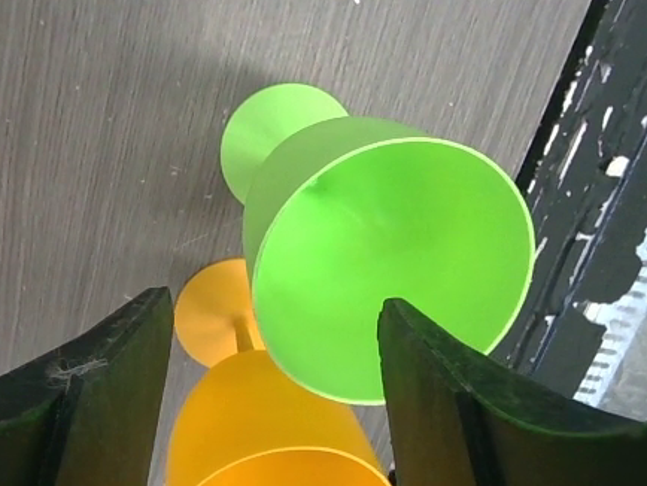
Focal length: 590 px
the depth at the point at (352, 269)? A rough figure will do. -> Roughly 23 cm from the viewpoint.
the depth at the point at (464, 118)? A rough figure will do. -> Roughly 33 cm from the viewpoint.
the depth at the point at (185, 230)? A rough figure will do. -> Roughly 32 cm from the viewpoint.
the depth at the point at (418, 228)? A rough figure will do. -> Roughly 22 cm from the viewpoint.
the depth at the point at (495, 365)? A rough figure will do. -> Roughly 10 cm from the viewpoint.
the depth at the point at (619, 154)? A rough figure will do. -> Roughly 37 cm from the viewpoint.
